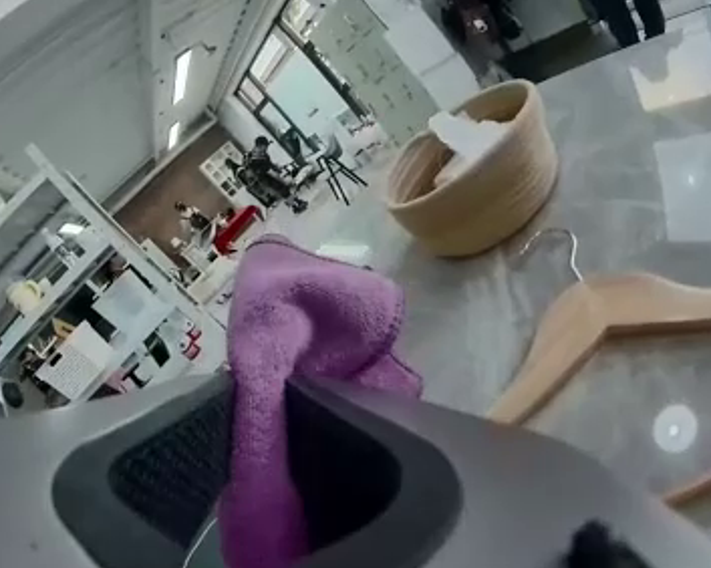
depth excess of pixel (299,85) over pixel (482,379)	3.81 metres
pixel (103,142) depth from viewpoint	2.78 metres
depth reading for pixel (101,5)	1.09 metres
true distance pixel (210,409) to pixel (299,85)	5.08 metres
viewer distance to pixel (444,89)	2.53 metres
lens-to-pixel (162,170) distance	3.95 metres
